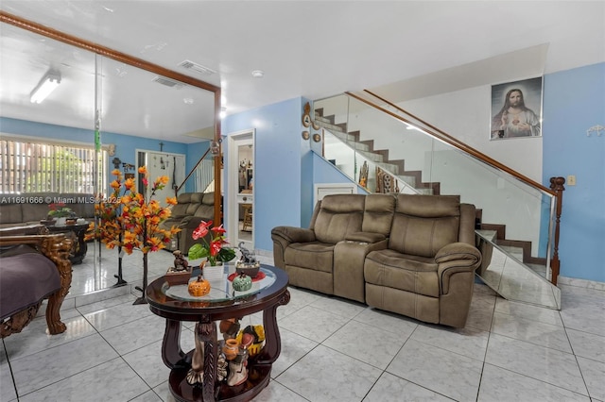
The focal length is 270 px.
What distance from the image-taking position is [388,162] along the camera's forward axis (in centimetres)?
379

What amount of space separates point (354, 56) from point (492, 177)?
201 cm

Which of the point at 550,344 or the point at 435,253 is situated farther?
the point at 435,253

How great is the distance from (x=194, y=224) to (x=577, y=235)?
468 cm

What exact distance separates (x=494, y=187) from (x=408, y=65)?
5.54 ft

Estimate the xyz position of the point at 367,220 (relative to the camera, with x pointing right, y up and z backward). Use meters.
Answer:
(0.74, -0.22, -3.14)

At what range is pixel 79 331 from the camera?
6.84 ft

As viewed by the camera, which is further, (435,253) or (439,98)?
(439,98)

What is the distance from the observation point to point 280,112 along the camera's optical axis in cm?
443

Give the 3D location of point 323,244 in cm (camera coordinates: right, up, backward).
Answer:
(24, -50, -309)

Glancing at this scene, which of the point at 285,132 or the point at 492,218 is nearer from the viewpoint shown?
the point at 492,218

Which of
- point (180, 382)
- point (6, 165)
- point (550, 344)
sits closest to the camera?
point (180, 382)

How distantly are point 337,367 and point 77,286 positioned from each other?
2.55 m

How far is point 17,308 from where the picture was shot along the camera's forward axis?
1617 mm

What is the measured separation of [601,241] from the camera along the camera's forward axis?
9.82 feet

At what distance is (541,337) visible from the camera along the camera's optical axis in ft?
6.68

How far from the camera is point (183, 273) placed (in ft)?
5.04

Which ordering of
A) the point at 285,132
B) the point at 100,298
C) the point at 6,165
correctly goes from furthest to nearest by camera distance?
1. the point at 285,132
2. the point at 100,298
3. the point at 6,165

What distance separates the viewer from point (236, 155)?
17.0ft

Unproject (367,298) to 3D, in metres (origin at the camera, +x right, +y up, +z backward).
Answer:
(0.59, -0.89, -2.50)

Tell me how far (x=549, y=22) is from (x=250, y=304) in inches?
131

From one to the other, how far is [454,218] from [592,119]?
208 centimetres

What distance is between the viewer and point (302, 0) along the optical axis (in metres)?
2.11
